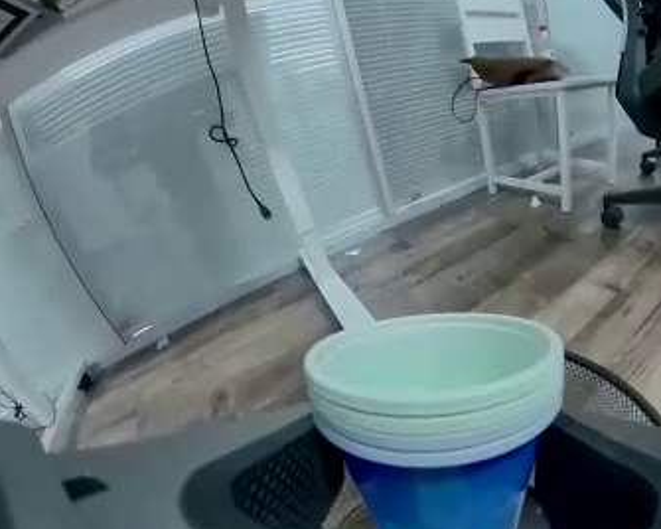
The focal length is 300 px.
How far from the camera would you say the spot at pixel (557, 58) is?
102.8 cm
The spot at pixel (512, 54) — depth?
92.8 cm
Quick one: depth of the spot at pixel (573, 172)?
98.9 cm
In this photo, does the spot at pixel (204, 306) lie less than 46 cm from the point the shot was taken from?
no
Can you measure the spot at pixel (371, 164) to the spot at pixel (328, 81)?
31.8 cm
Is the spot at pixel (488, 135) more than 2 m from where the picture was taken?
no
